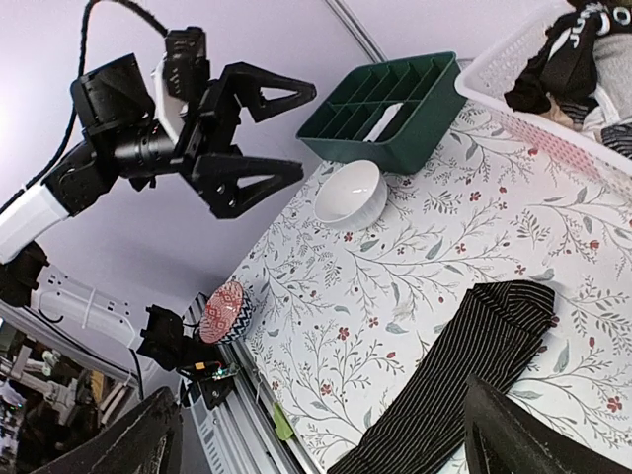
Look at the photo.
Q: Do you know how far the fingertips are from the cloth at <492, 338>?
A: Straight-line range from the fingertips to the cloth at <492, 338>: 10.0 inches.
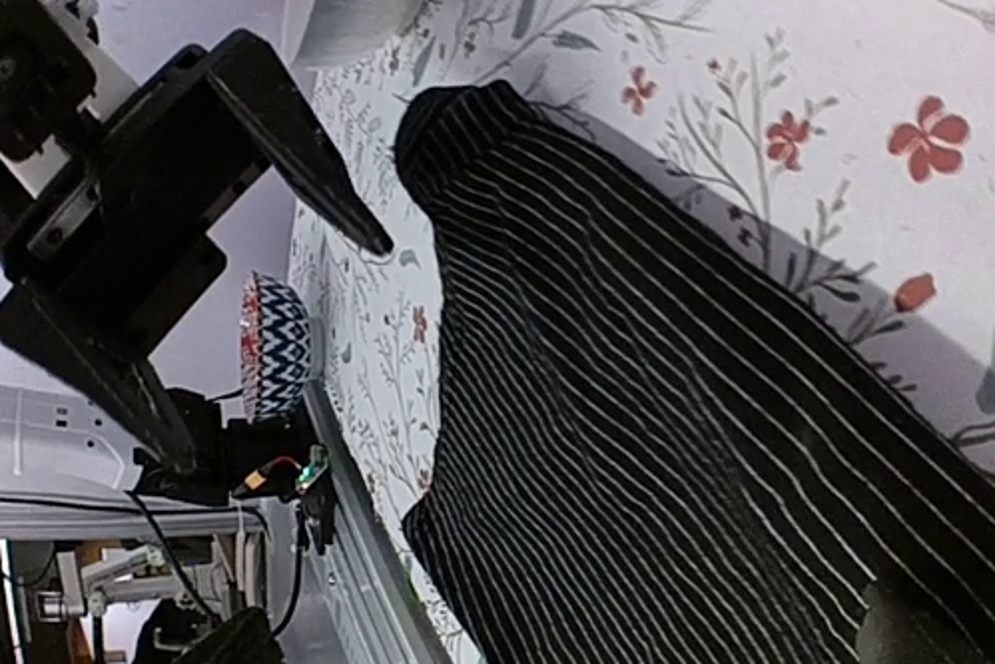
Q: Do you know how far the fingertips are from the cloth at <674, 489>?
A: Straight-line range from the fingertips to the cloth at <674, 489>: 2.8 inches.
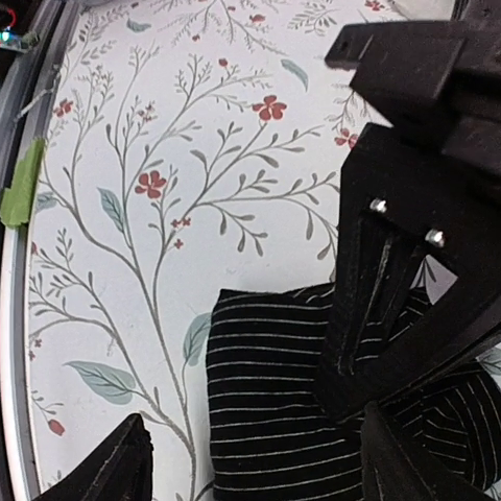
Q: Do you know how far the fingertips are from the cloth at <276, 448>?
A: Straight-line range from the fingertips to the cloth at <276, 448>: 0.8 inches.
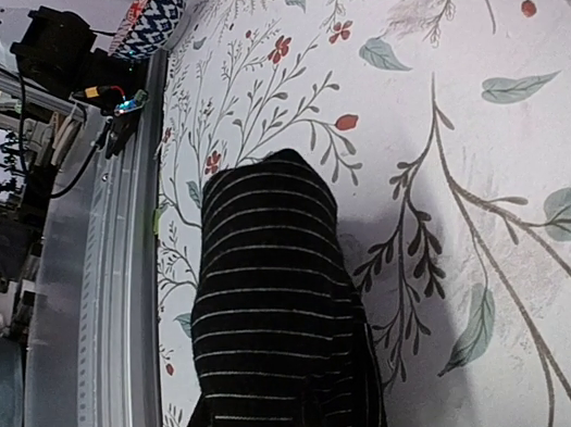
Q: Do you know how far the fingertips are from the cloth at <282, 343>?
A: Straight-line range from the fingertips to the cloth at <282, 343>: 1.2 inches.
